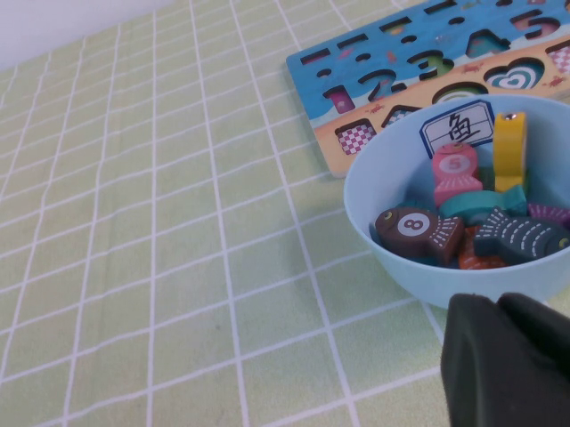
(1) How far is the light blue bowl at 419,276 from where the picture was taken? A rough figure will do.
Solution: about 26 centimetres
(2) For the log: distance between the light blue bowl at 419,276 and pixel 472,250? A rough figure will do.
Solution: about 5 centimetres
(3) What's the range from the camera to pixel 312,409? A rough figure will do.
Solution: about 28 centimetres
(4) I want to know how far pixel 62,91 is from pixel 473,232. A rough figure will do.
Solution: about 54 centimetres
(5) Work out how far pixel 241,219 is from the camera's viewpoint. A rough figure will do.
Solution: about 41 centimetres
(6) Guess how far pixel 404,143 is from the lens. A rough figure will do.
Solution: about 35 centimetres
